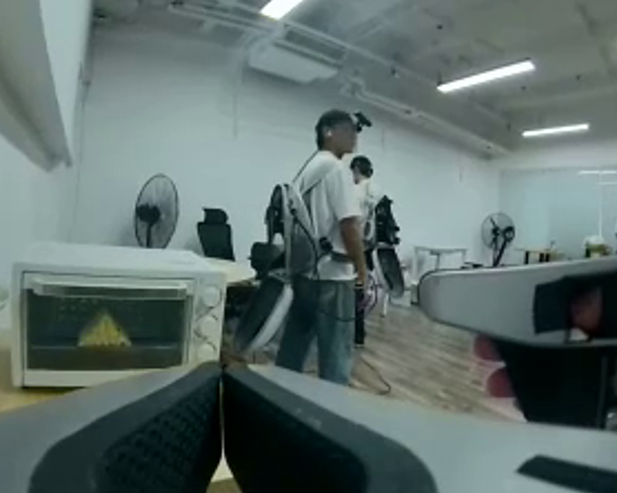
**Question:** Give the pixel coordinates of the toaster oven.
**Answer:** (120, 318)

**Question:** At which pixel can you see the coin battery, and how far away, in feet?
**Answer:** I'd need a view that shows the coin battery, and this one doesn't.

